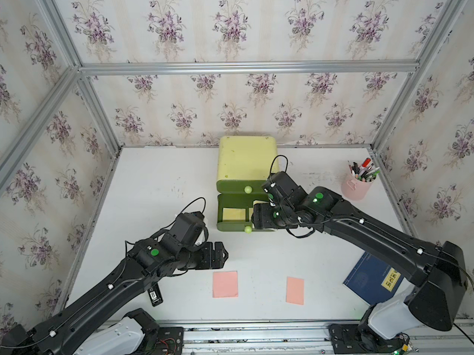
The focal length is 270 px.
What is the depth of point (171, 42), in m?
0.920
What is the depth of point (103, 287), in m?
0.471
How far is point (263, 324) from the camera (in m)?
0.793
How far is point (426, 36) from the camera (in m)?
0.910
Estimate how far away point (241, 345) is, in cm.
75.3
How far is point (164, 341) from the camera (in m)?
0.742
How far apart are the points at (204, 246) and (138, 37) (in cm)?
71.4
